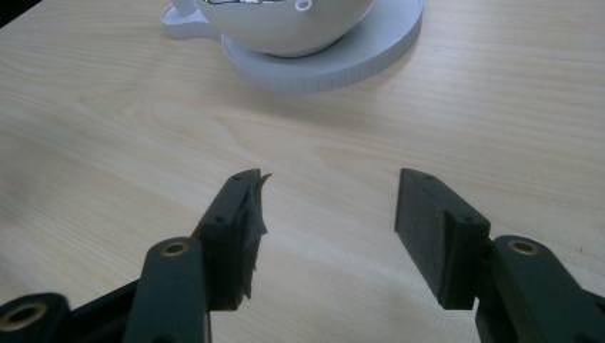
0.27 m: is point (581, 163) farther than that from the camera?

no

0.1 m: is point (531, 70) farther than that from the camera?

yes

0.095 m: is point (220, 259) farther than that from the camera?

no

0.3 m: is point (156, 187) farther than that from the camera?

no

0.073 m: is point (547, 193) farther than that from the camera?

yes

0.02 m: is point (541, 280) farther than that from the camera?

yes

